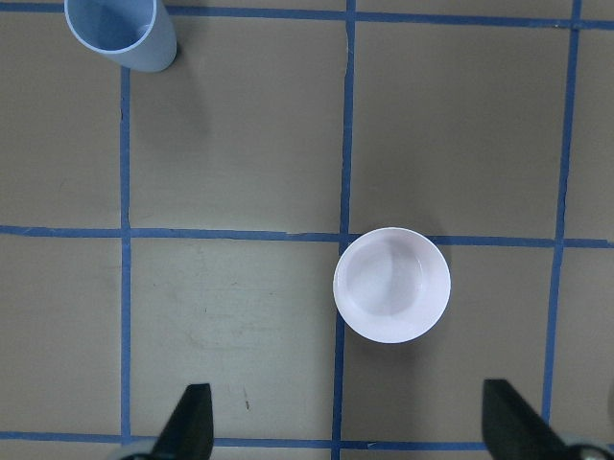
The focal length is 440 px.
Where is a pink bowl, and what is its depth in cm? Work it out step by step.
Position in the image: (390, 285)
Edges: (339, 311), (444, 259)
Size in the image = sqrt((444 - 339)**2 + (311 - 259)**2) = 117 px
Physical size ~ 12.2 cm
Distance = focal length * physical size / size in the image = 440 * 12.2 / 117 = 45.9 cm
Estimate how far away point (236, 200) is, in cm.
49.1
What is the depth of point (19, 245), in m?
0.491
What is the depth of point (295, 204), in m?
0.492
